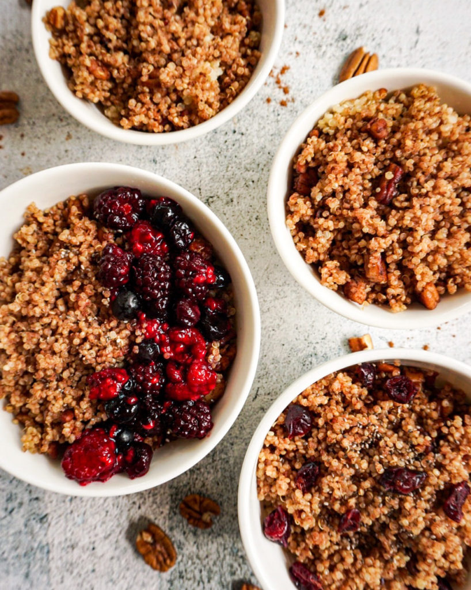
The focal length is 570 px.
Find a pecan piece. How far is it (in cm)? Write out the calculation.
Location: (156, 548)
Edges: (144, 529), (169, 568)
Span in the image = sqrt((169 - 144)**2 + (568 - 529)**2) = 46 px
Real span ~ 2.3 cm
Distance = focal length * real span / span in the image = 570 * 2.3 / 46 = 28.5 cm
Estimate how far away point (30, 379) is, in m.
0.236
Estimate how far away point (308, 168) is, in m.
0.246
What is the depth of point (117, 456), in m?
0.233
